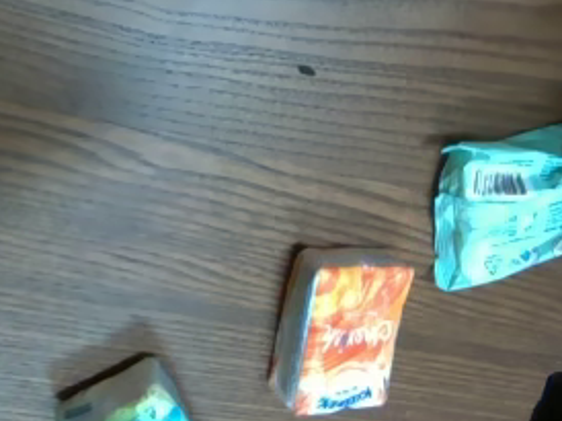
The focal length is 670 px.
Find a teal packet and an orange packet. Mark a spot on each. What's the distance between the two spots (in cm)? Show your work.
Teal packet: at (552, 192), depth ≈ 31.0 cm
Orange packet: at (347, 288), depth ≈ 29.7 cm
Offset in the image plane ≈ 10.7 cm
Depth offset = 31.0 - 29.7 = 1.3 cm
Total distance = sqrt(offset in the image plane^2 + depth offset^2) = sqrt(10.7^2 + 1.3^2) = 10.8 cm
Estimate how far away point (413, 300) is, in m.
0.341
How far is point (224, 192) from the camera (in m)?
0.297
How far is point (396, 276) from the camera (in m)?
0.306
